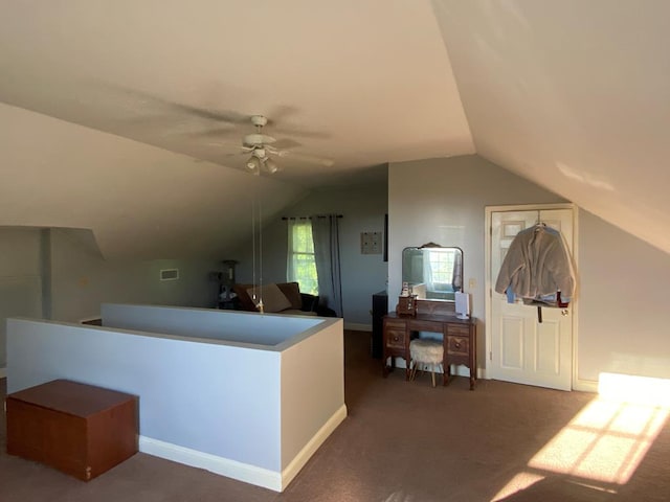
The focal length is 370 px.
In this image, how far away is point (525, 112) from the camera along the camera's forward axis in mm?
1950

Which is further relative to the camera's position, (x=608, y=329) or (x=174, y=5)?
(x=608, y=329)

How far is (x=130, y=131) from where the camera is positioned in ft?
10.4

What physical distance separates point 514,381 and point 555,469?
1587mm

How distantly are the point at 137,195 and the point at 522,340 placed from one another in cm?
451

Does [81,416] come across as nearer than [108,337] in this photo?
Yes

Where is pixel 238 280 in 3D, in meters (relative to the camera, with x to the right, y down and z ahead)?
(-1.96, 0.60, 7.58)

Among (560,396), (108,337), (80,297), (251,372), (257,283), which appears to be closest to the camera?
(251,372)

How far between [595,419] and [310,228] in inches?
192

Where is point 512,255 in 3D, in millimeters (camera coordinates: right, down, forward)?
(1835, 49, 3877)

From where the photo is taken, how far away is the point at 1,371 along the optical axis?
169 inches

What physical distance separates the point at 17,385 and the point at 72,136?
2284mm

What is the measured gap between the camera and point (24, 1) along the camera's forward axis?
1.46 meters

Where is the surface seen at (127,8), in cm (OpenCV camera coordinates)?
(-83, -97, 150)

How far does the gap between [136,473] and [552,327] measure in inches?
153

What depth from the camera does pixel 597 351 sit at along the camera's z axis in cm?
374

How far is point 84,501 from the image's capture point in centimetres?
224

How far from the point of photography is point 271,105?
8.45 ft

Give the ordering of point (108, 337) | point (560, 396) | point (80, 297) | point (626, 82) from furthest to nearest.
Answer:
point (80, 297) → point (560, 396) → point (108, 337) → point (626, 82)

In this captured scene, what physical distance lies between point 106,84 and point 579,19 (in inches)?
93.8

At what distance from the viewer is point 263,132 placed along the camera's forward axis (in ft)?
10.5

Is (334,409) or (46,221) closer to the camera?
(334,409)

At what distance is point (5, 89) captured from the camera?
2.30 m
